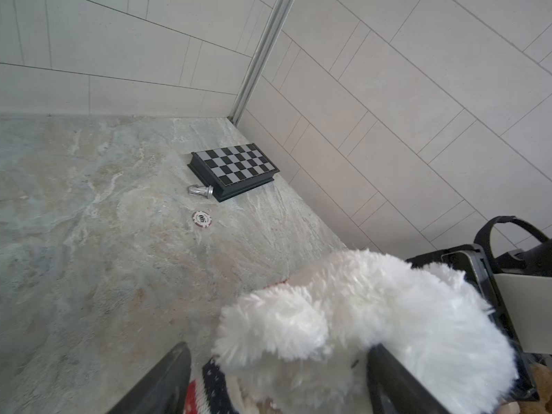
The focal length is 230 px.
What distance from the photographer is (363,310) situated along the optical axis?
9.0 centimetres

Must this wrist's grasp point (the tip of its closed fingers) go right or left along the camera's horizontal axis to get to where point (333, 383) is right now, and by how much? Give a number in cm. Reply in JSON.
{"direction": "right", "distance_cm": 2.3}

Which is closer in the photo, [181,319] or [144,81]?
[181,319]

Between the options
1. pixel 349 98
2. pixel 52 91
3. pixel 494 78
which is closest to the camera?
pixel 52 91

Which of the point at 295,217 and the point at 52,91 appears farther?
the point at 295,217

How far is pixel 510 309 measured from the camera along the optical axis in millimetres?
168

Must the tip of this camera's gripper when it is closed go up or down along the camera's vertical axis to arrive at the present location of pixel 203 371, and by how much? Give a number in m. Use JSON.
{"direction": "down", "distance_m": 0.162}

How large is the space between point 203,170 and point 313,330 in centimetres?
52.7

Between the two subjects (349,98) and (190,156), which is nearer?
(190,156)

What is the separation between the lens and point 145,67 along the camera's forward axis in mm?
564

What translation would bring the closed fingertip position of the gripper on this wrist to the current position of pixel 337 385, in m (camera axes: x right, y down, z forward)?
(0.024, 0.009, -0.006)

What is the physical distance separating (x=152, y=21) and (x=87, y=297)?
0.52m

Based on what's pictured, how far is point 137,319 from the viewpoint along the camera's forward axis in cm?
32.1

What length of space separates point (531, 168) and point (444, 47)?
321 millimetres

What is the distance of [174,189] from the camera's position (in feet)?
1.67

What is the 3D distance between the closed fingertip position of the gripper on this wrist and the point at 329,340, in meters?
0.02

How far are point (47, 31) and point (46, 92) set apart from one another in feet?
0.34

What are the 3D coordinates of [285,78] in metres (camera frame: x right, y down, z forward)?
(0.030, -0.387, 0.773)

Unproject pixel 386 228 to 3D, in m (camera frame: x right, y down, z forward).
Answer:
(0.346, 0.067, 0.723)

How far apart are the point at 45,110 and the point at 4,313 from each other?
394 millimetres

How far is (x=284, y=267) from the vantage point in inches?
20.99

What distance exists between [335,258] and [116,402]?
0.32m

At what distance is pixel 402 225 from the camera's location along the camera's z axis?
69.6cm

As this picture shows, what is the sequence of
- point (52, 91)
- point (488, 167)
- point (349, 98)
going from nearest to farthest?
1. point (52, 91)
2. point (488, 167)
3. point (349, 98)

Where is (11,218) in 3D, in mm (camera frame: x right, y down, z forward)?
(-368, 15, 322)

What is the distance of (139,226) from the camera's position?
412mm

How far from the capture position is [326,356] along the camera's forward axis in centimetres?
8.5
